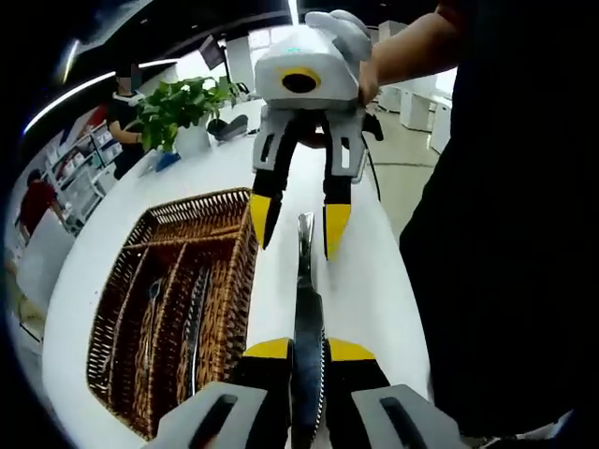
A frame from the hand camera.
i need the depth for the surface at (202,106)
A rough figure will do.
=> 42 cm
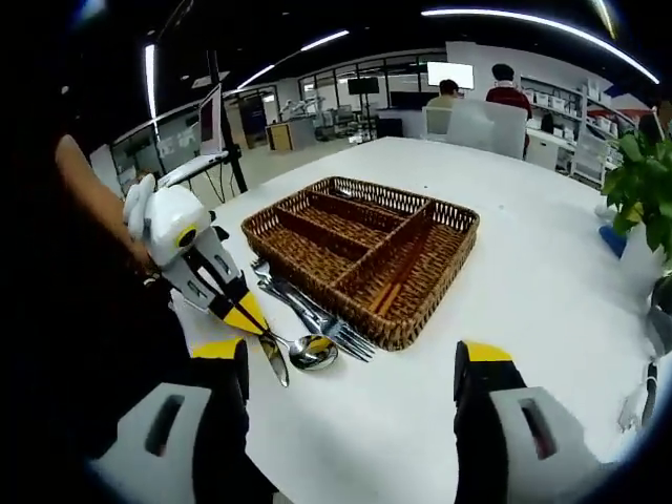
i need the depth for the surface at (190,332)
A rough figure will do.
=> 26 cm
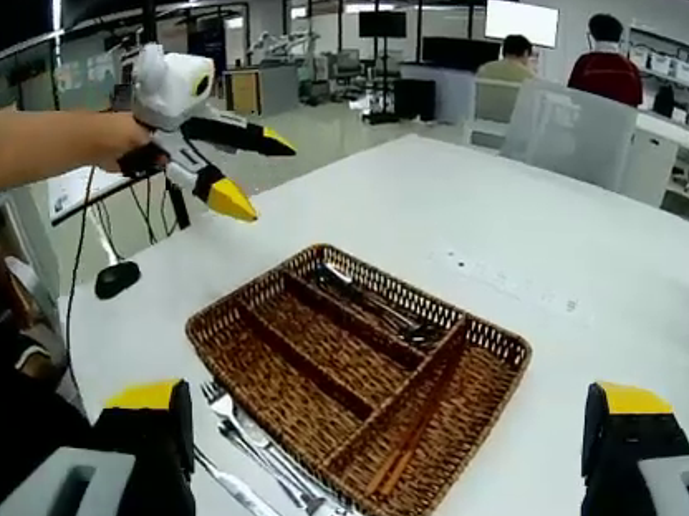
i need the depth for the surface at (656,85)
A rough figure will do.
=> 280 cm
